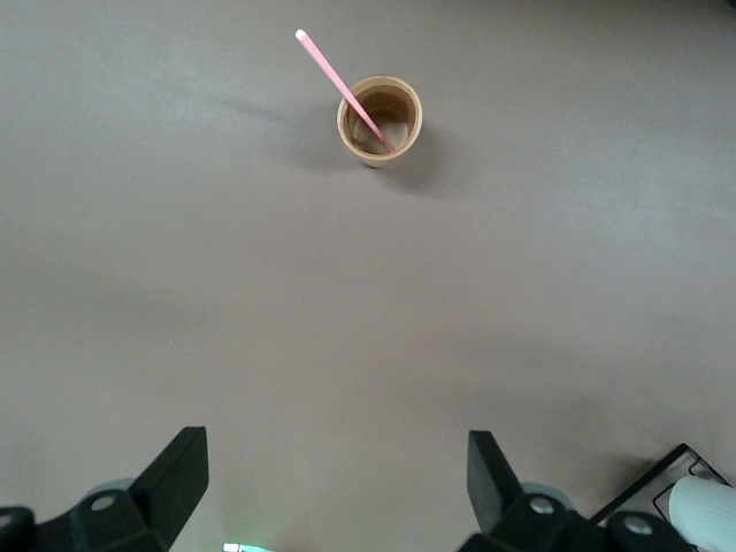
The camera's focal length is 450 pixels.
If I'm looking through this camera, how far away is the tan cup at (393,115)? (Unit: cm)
53.5 cm
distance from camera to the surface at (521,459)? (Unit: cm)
62.6 cm
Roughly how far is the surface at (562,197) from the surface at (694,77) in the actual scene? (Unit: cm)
20.5 cm
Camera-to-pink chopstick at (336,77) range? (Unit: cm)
39.0 cm
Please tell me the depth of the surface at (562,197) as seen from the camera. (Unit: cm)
56.0 cm
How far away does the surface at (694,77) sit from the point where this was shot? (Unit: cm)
53.2 cm
